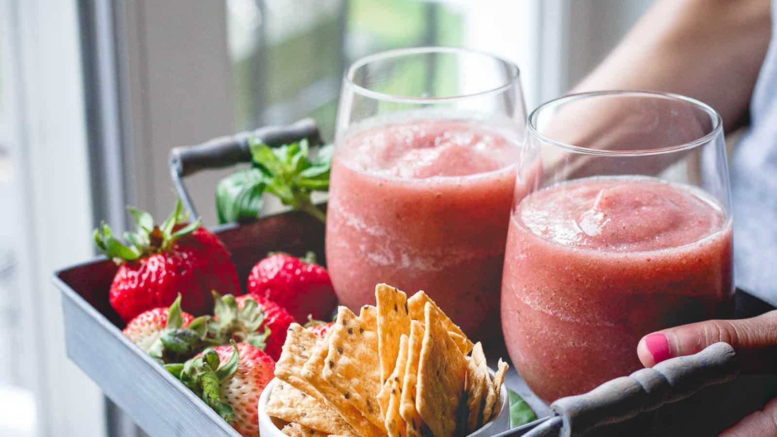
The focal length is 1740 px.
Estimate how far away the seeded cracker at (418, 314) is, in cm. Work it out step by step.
Opposite edges: (409, 297), (468, 354)
True size ~ 3.4 cm
Size in pixels = sqrt((468 - 409)**2 + (354 - 297)**2) = 82 px
Depth = focal length * true size / size in pixels = 1740 * 3.4 / 82 = 72.1 cm
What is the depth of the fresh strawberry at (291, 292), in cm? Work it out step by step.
Opposite edges: (253, 265), (333, 313)
True size ~ 4.5 cm
Size in pixels = sqrt((333 - 253)**2 + (313 - 265)**2) = 93 px
Depth = focal length * true size / size in pixels = 1740 * 4.5 / 93 = 84.2 cm
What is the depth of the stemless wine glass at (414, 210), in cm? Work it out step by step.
Opposite edges: (498, 56), (461, 330)
True size ~ 12.8 cm
Size in pixels = sqrt((498 - 461)**2 + (330 - 56)**2) = 276 px
Depth = focal length * true size / size in pixels = 1740 * 12.8 / 276 = 80.7 cm
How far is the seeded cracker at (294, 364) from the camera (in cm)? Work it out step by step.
Opposite edges: (298, 324), (299, 390)
True size ~ 2.7 cm
Size in pixels = sqrt((299 - 298)**2 + (390 - 324)**2) = 66 px
Depth = focal length * true size / size in pixels = 1740 * 2.7 / 66 = 71.2 cm
